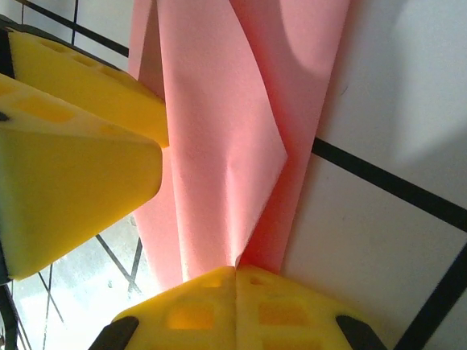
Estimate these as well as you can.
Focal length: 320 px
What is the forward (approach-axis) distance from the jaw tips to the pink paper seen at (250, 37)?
~2.9 centimetres
